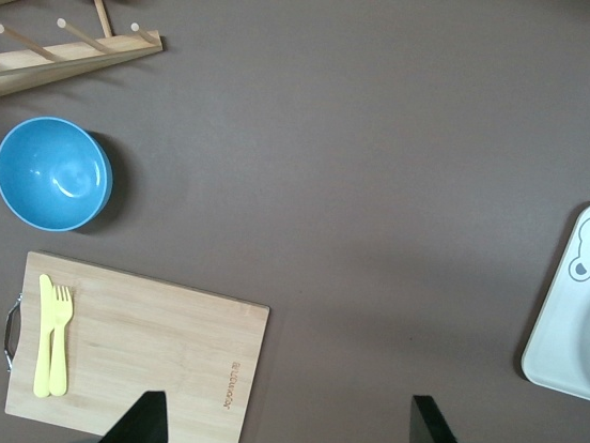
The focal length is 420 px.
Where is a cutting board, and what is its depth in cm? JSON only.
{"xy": [142, 334], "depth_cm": 55.6}
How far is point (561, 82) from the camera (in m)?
0.528
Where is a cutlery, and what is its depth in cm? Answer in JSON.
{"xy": [63, 299], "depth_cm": 54.7}
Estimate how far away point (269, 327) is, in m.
0.568
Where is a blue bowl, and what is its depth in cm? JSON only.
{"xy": [53, 173], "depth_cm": 52.2}
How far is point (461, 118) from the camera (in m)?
0.533
